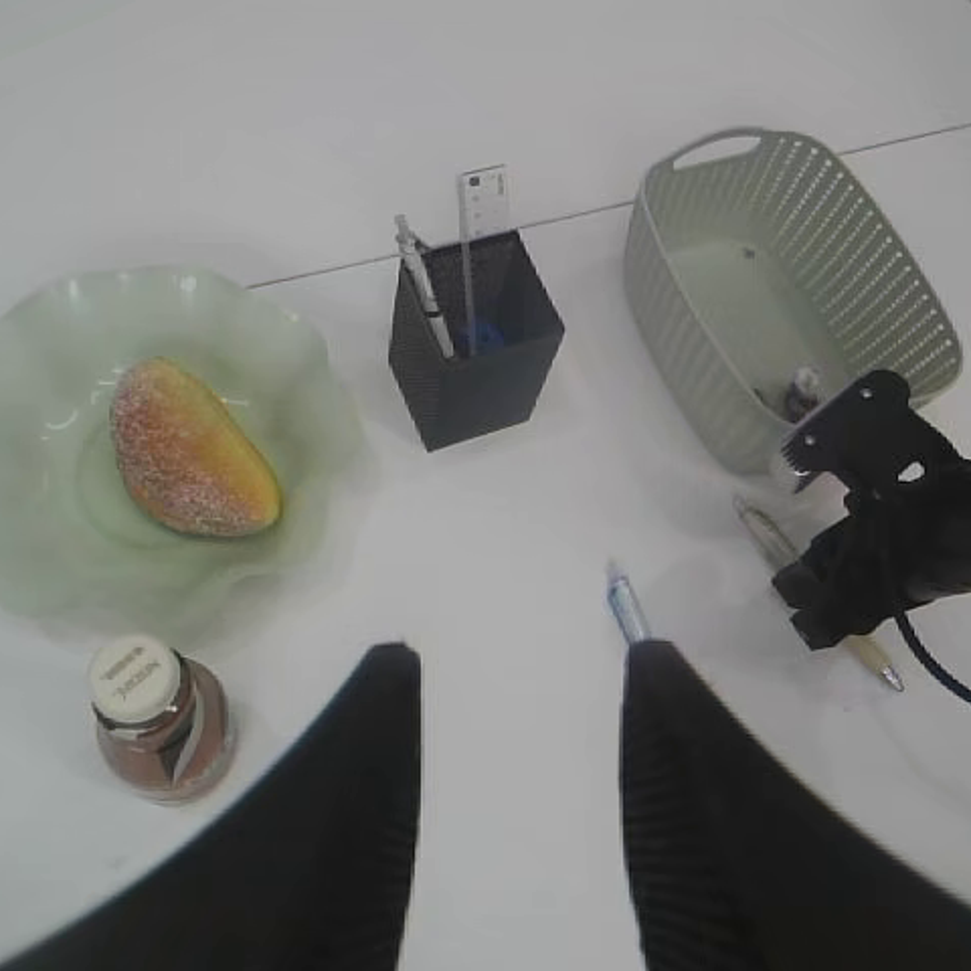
<question>What's the actual width across the bread? Use centimeters. Reply in plain English.</question>
<answer>Something like 6.5 centimetres.</answer>
<question>What is the distance between the camera and the basket located at (767, 263)? Use centimeters. Reply in plain English.</question>
<answer>Roughly 74.3 centimetres.</answer>
<question>How far do you reckon the basket located at (767, 263) is from the pen located at (771, 541)? Use centimeters. Reply in plain English.</question>
<answer>Straight line: 22.5 centimetres.</answer>
<question>Length of the bread? Use centimeters. Reply in plain English.</question>
<answer>That's around 10.9 centimetres.</answer>
